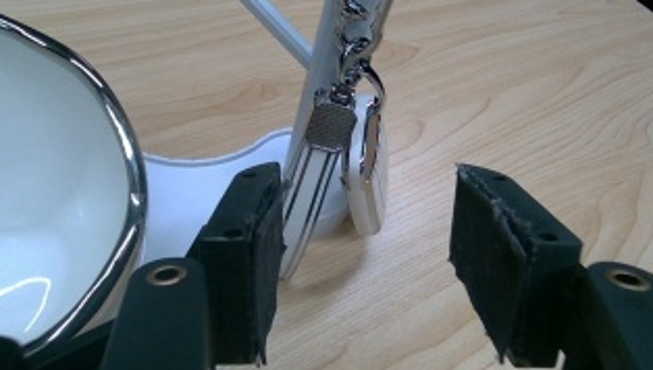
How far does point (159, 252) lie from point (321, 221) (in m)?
0.075

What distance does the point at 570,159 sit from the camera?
0.969ft

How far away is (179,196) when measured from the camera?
0.208m

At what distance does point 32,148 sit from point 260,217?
12.8cm

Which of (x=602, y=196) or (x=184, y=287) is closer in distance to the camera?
(x=184, y=287)

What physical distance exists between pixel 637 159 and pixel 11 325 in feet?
1.205

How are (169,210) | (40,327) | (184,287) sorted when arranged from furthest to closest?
(169,210) → (40,327) → (184,287)

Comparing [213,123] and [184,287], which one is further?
[213,123]

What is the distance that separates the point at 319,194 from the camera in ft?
0.594

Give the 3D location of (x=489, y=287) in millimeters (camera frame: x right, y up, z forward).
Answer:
(32, -20, 88)

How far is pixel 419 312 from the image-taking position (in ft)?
0.696

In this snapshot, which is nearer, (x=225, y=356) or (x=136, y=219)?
(x=225, y=356)

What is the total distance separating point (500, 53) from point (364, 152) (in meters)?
0.240

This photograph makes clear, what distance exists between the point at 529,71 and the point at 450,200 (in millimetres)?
156

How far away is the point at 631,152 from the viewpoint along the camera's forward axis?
31.2cm

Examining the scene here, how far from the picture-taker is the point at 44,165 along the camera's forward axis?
0.563 feet

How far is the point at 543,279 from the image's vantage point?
0.074 metres

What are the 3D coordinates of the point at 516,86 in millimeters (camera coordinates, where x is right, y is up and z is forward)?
(140, 73, 330)

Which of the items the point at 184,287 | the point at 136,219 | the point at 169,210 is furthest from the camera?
the point at 169,210

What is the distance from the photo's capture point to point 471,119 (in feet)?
0.980

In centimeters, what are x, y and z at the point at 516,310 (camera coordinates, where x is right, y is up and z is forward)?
(3.2, -2.1, 7.7)

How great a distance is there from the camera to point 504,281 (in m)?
0.082

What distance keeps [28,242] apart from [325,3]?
0.483 feet
